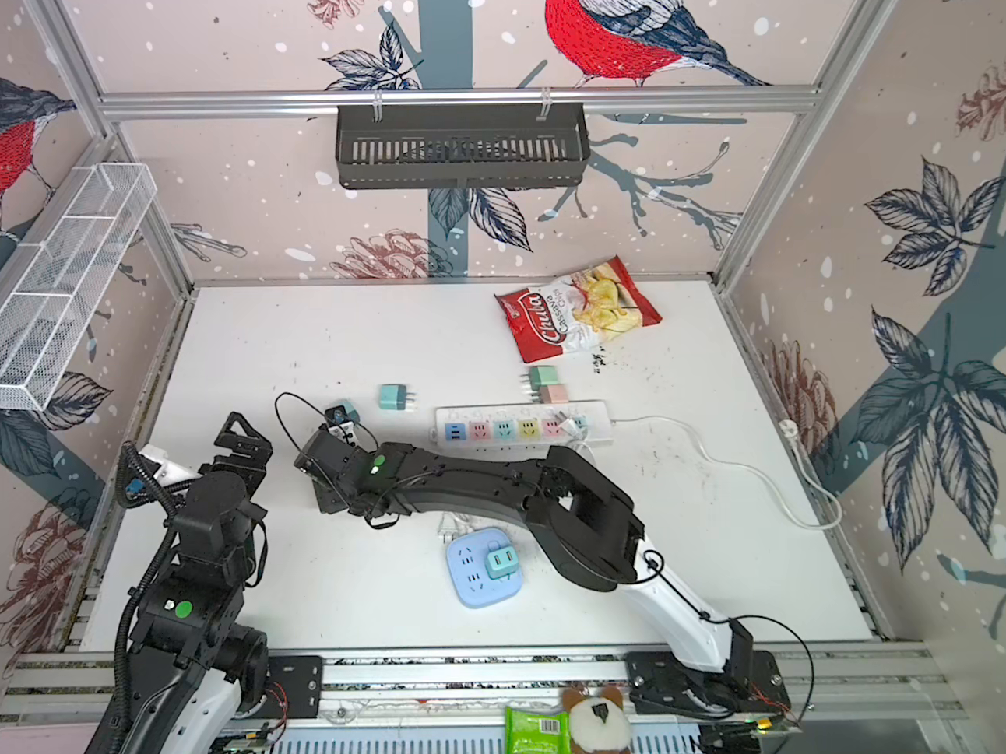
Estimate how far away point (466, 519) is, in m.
0.621
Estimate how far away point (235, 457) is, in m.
0.682
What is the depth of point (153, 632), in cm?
53.0
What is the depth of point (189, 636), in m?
0.527
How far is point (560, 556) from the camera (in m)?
0.538
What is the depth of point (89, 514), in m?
0.946
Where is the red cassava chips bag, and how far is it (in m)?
(571, 313), 1.115 m
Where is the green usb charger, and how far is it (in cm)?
(539, 376), 104.7 cm
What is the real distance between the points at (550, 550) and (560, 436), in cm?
43.9
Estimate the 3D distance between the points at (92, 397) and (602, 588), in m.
0.858
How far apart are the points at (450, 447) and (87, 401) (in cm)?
61.4
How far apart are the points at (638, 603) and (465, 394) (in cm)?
50.7
